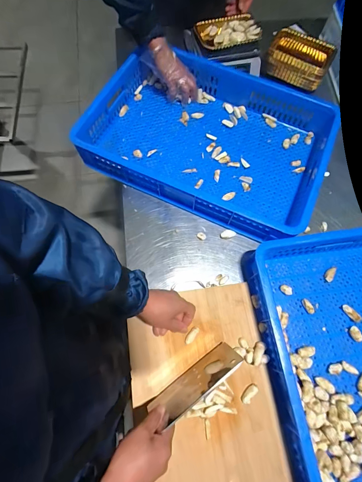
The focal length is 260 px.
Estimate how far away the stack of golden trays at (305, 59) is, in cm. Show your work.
Opposite edges: (268, 48), (327, 71)
Physical span ≈ 19.1 cm
Span in pixels = √((327 − 268)² + (71 − 48)²) = 63 px
Distance from the camera = focal length × physical span / span in pixels = 260 × 19.1 / 63 = 78.8 cm
